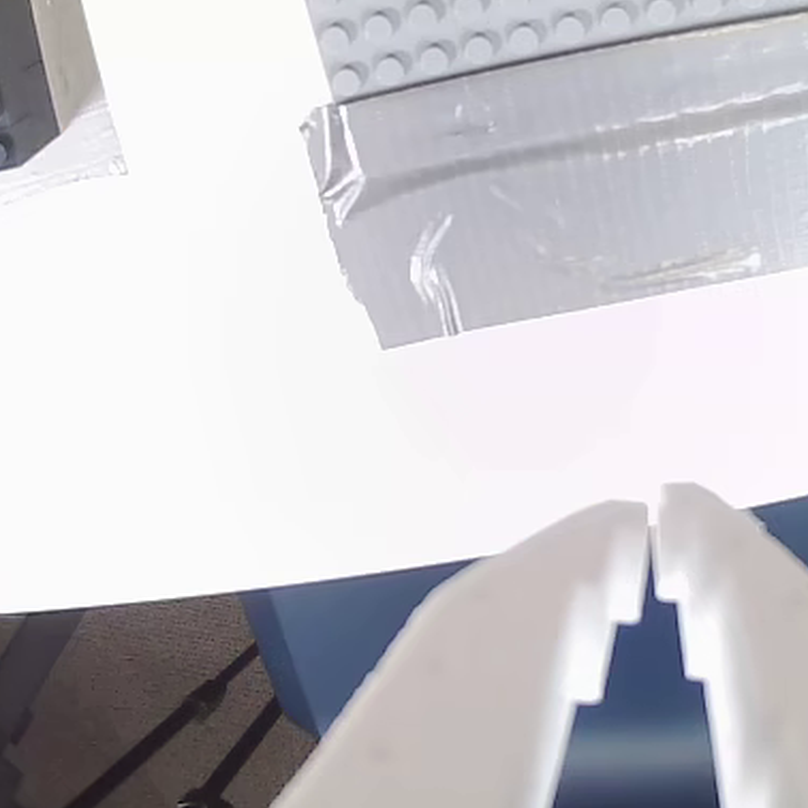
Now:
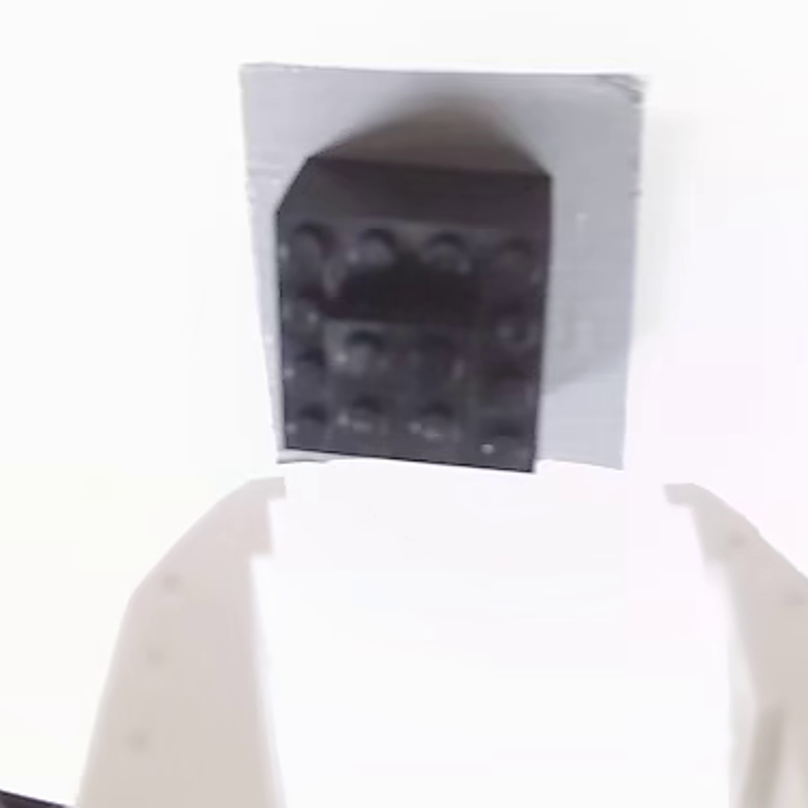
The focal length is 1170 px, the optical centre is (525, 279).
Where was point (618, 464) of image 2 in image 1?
[123, 168]
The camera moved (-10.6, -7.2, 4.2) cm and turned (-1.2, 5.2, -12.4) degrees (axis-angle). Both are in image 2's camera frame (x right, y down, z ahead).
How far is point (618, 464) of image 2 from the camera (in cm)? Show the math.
Match in image 1: (123, 168)
Lens distortion: too large to triangulate
Depth by eye ~ 16.8 cm
